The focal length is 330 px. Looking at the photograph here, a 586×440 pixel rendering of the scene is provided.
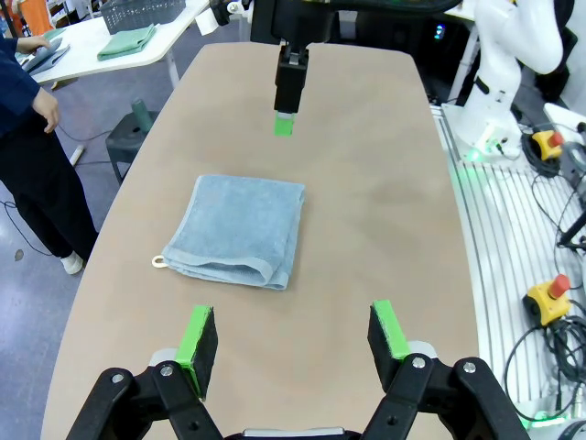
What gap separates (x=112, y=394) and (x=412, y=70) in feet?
2.97

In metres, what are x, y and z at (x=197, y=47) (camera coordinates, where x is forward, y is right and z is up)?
(2.644, -0.856, 1.634)

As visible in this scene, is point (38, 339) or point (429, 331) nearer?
point (429, 331)

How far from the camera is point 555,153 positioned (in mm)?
738

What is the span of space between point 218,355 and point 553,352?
0.64m

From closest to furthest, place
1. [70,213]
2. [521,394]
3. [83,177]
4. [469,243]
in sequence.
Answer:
[521,394] < [469,243] < [70,213] < [83,177]

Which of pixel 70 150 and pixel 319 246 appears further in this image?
pixel 70 150

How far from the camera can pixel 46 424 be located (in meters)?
0.32

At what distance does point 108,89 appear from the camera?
2.33 metres

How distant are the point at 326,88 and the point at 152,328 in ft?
1.97

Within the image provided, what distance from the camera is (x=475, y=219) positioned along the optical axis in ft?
2.20

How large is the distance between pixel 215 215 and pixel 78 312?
268mm

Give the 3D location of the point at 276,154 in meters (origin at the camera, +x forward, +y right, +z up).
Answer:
(0.587, -0.026, 0.130)

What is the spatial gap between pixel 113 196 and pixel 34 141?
0.96 metres

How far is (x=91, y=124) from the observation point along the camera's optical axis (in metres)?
2.07

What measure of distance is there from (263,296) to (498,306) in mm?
470

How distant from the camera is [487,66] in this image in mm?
626

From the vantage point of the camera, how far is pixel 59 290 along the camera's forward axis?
4.505 ft

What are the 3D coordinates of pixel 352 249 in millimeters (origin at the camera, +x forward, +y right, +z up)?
(479, 90, -33)

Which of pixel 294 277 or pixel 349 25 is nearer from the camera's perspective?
pixel 294 277

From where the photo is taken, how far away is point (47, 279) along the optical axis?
140.4 cm

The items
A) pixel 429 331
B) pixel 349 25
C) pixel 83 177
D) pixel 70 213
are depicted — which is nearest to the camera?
pixel 429 331

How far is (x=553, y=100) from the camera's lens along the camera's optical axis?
2.31 metres
